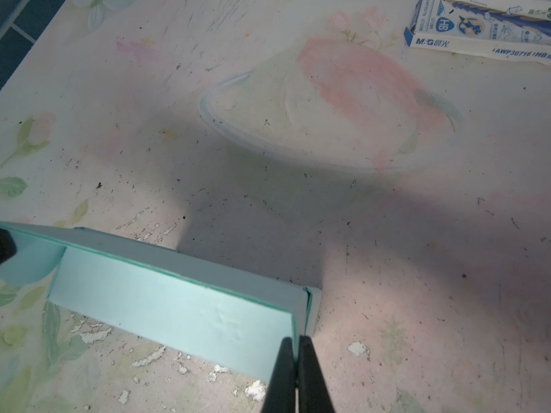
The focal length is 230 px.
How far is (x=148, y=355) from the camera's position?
0.23m

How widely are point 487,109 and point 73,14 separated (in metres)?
0.55

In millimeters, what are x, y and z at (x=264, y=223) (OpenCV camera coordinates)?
(-9, 17, 234)

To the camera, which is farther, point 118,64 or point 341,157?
point 118,64

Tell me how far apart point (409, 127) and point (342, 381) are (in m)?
0.23

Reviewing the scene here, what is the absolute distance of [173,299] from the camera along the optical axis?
4.64 inches

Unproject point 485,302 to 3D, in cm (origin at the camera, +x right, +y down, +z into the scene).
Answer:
(17.2, 7.3, 17.4)

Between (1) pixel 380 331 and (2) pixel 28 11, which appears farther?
(2) pixel 28 11

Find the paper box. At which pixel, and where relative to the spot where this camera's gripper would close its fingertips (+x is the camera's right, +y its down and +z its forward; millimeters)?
(171, 304), offset (-57, -8, 26)

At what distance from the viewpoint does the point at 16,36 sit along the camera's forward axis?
41.8cm

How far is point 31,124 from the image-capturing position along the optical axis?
346 millimetres

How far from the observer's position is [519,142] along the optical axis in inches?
7.67

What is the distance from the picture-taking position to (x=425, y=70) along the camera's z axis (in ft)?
0.76

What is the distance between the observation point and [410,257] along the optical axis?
0.20 metres

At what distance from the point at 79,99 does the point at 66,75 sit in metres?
0.05

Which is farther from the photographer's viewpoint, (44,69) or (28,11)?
(28,11)

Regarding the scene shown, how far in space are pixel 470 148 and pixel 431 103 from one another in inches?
2.15

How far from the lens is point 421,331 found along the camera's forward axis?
0.18 m
